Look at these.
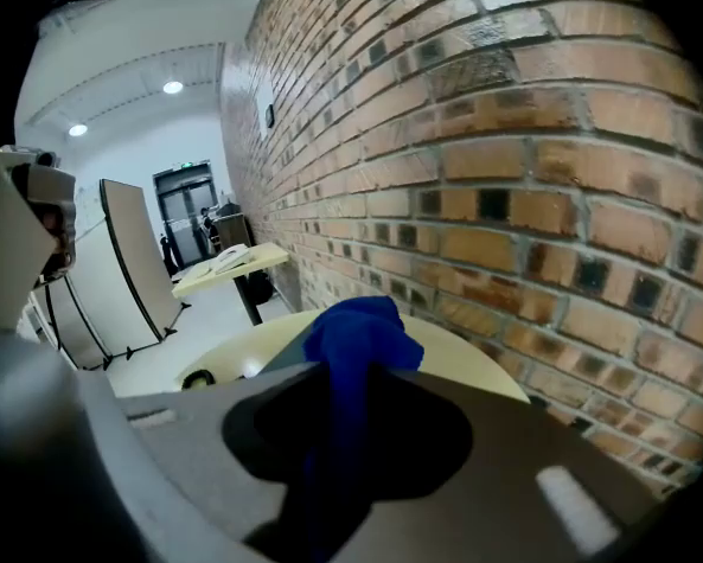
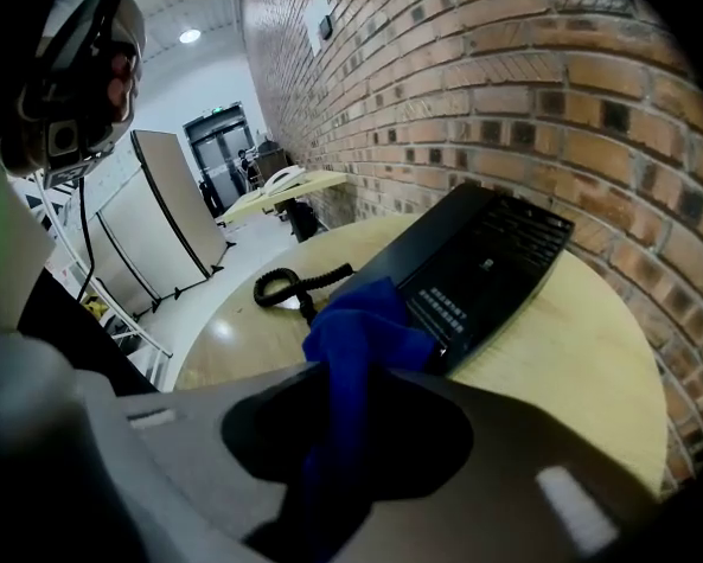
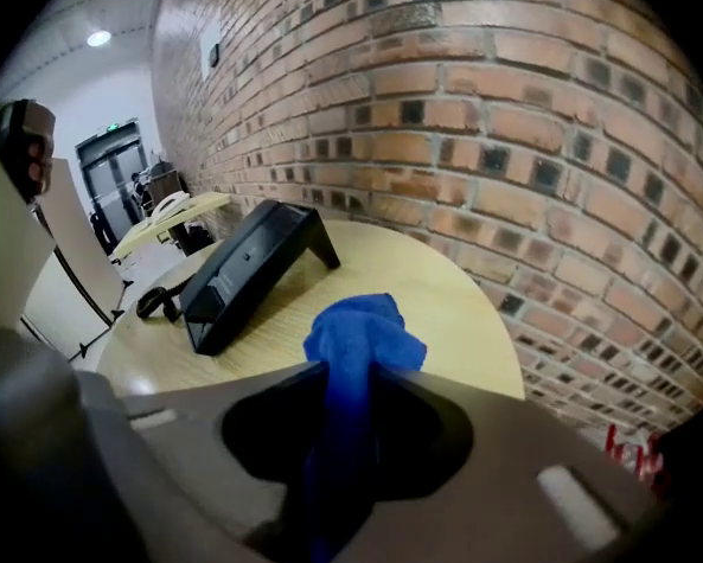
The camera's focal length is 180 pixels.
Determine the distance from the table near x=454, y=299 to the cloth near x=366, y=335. 0.157 meters
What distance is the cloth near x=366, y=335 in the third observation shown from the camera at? 0.108 meters
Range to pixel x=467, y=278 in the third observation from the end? 0.255 meters
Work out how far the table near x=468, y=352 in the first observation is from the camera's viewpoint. 0.258 meters
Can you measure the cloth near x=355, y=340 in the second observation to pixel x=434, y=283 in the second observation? 0.071 meters
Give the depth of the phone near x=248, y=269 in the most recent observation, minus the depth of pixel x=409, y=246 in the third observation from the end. -0.163 meters
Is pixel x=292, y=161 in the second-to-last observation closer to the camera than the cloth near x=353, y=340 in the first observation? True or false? False
